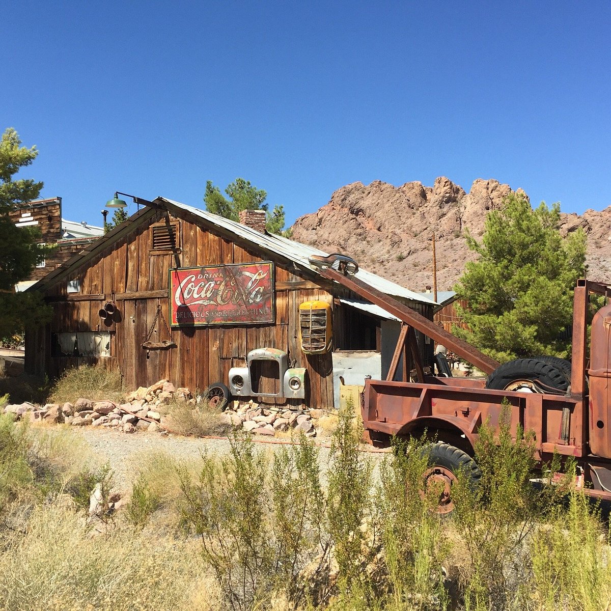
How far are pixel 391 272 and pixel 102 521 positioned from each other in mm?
70843

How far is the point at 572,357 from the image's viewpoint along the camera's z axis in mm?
4809

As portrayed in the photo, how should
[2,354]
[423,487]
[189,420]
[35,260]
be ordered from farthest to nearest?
[2,354] > [35,260] > [189,420] > [423,487]

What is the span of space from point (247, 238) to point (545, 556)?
38.6 feet

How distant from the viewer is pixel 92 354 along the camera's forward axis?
16500 mm

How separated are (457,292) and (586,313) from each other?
14.1 meters

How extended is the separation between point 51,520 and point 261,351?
375 inches

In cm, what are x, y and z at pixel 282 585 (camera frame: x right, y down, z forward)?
(-17, 207, 381)

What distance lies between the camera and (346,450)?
4.07 metres

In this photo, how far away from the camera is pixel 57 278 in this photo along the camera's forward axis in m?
17.0

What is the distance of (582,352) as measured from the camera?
16.1ft

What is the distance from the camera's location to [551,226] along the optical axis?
19.4 meters

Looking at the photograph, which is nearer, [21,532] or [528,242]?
[21,532]

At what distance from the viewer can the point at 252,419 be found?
41.9 feet

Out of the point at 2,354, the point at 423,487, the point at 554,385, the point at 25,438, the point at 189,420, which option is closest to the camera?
the point at 423,487

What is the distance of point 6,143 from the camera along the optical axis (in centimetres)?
1578

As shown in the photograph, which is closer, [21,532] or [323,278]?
[21,532]

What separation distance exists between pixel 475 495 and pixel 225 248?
11.3 m

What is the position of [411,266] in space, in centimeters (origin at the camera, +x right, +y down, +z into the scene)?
(1565, -574, 7600)

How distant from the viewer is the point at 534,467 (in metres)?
5.28

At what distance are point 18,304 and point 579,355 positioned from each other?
15130 millimetres

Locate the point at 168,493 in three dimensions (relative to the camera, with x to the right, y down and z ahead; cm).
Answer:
(-170, 234, 641)

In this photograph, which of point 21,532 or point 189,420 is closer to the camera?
point 21,532
